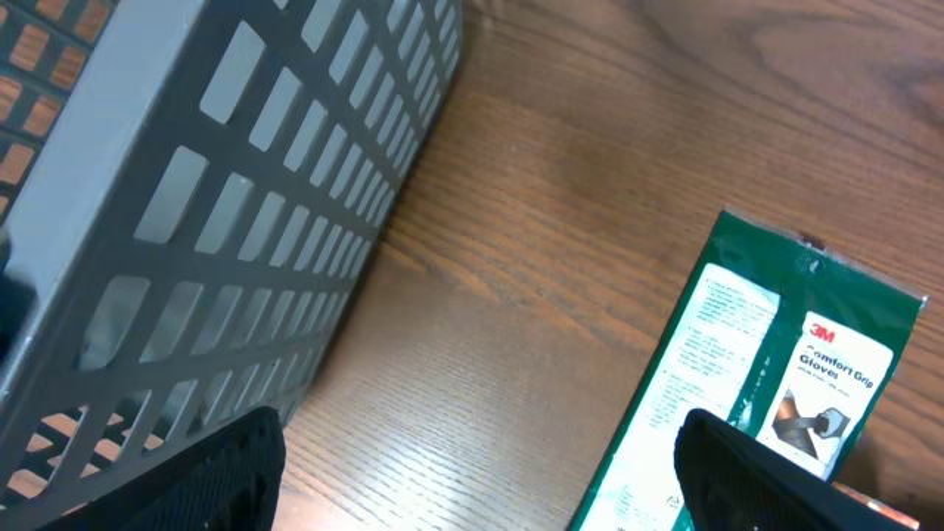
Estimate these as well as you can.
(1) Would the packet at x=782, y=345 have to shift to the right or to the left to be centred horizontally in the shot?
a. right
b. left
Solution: b. left
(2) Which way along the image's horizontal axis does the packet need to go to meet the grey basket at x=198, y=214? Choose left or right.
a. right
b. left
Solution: b. left
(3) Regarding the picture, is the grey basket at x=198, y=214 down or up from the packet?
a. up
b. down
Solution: a. up
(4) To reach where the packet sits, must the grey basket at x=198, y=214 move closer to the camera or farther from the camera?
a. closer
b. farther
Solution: b. farther
